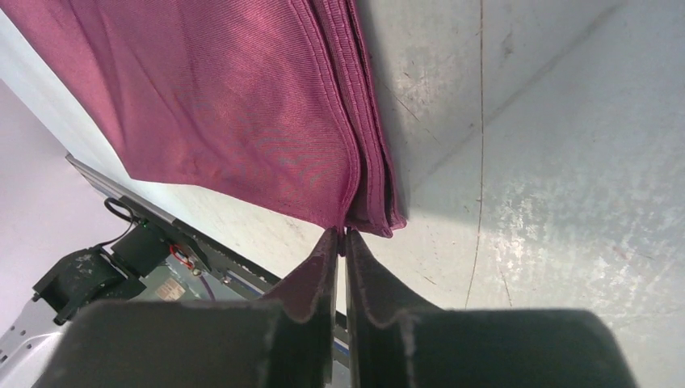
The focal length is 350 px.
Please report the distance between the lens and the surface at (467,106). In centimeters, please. 9.5 centimeters.
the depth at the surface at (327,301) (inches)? 3.0 inches.
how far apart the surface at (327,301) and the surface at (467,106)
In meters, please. 0.063 meters.
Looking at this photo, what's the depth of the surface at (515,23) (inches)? 2.9 inches.
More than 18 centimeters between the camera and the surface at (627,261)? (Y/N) N.
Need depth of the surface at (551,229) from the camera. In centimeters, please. 10.6 centimeters.
